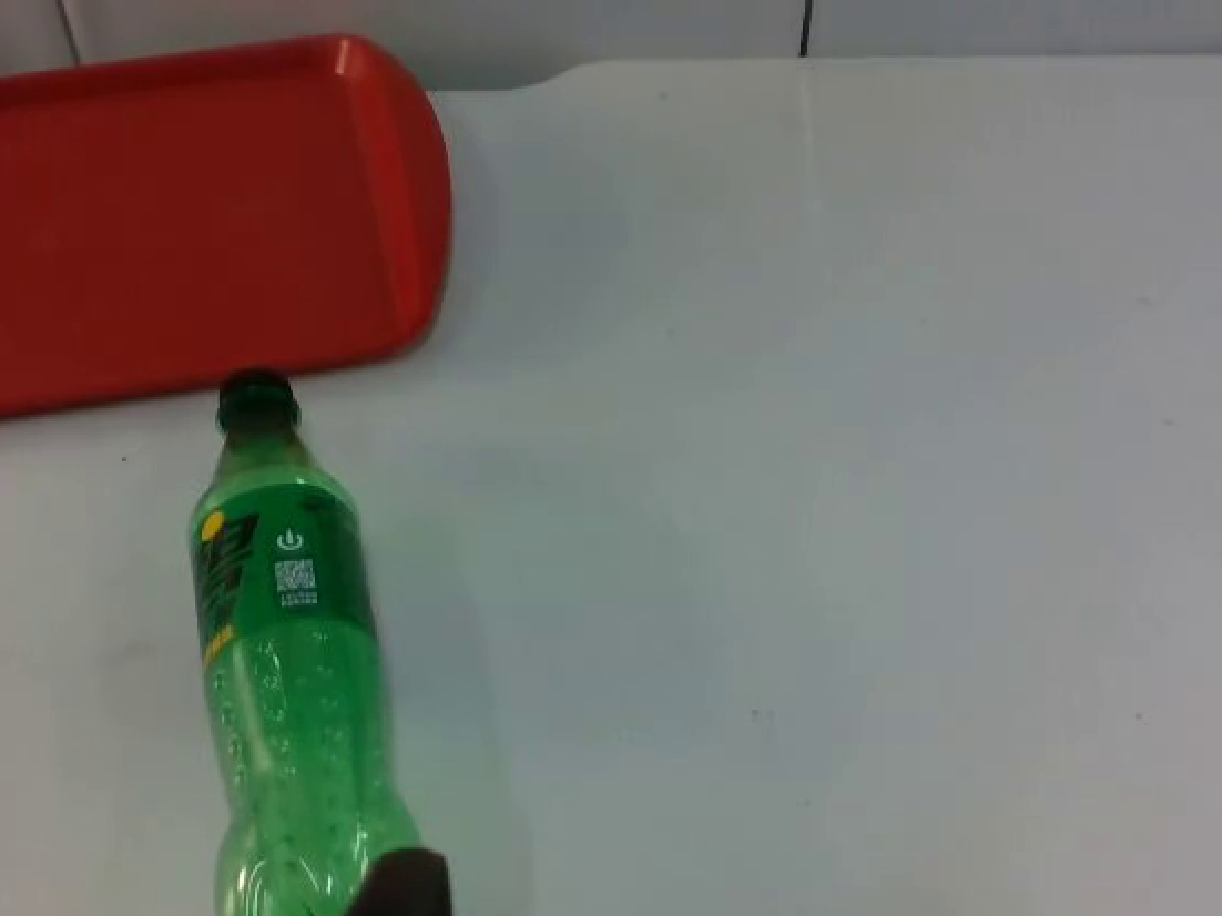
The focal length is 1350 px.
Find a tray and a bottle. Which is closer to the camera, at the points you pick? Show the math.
Tray: pixel (116, 231), depth ≈ 64.6 cm
Bottle: pixel (278, 564), depth ≈ 43.4 cm
Comparison: 43.4 < 64.6
Answer: bottle
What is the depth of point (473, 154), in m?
0.681
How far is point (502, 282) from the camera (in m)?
0.615
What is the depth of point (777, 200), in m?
0.642
